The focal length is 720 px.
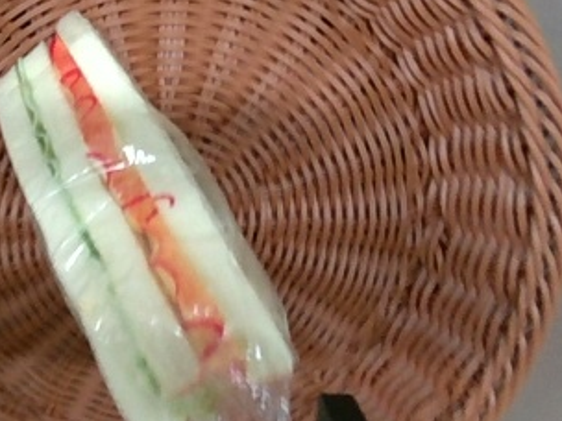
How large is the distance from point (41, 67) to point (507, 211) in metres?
0.18

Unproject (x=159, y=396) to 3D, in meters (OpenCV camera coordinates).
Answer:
(-0.033, 0.051, 0.196)

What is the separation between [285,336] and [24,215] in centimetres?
13.1

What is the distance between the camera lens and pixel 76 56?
23.6cm

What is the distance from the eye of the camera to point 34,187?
226 millimetres

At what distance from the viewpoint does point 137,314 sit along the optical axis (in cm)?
20.1

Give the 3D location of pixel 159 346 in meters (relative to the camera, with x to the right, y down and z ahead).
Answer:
(-0.034, 0.038, 0.198)

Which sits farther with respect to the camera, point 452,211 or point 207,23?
point 452,211

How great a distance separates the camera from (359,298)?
32.2 cm

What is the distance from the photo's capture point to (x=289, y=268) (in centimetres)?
31.3

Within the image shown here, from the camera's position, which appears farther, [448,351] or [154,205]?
[448,351]

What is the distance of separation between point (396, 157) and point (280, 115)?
0.05 metres

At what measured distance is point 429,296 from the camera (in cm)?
31.7

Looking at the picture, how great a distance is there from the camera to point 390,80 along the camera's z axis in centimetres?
29.7

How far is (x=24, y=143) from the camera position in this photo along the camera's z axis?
232 millimetres

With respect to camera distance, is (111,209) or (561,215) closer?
(111,209)

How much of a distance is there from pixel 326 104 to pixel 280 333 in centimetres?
11.8

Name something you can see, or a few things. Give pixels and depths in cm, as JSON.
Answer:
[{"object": "basket", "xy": [400, 56], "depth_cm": 29.0}]
